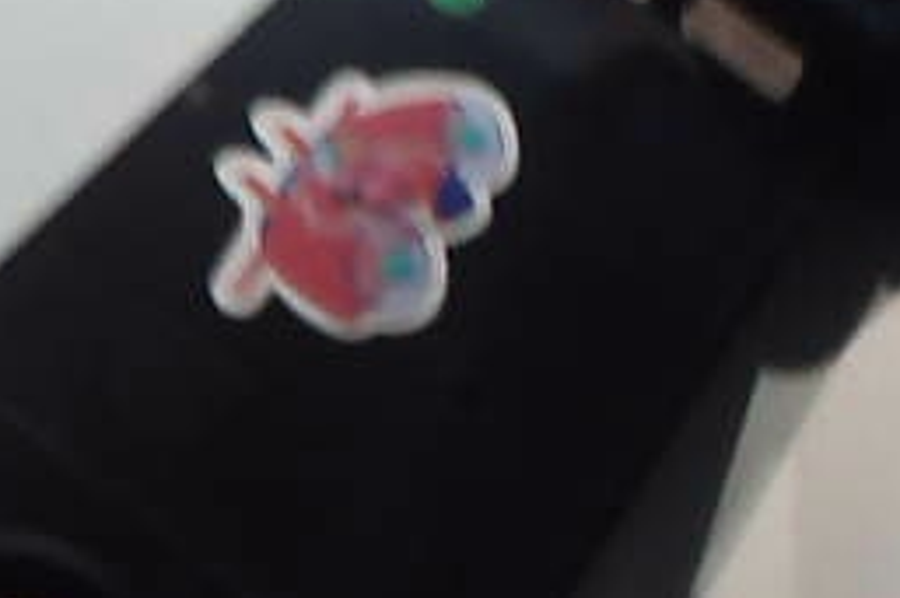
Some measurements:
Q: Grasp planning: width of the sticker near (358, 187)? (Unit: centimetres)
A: Best guess: 3.2 cm.
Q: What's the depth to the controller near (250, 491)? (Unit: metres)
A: I'd estimate 0.175 m.
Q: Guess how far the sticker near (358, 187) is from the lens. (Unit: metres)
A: It's 0.200 m away.
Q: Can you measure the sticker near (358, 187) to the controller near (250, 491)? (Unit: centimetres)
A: Roughly 4.4 cm in a straight line.
